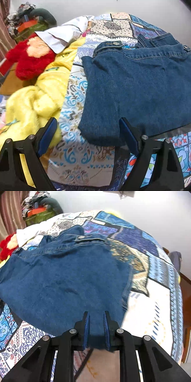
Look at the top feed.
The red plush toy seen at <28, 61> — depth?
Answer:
25cm or so.
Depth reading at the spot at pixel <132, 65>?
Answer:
About 19cm from the camera.
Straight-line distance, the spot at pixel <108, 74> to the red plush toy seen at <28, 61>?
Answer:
About 29cm apart.
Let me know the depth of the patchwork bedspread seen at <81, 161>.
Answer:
It's 12cm away.
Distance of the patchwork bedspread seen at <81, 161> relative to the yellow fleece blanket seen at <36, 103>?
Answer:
Roughly 13cm in a straight line.
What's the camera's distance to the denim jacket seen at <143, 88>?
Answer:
I'd say 17cm.
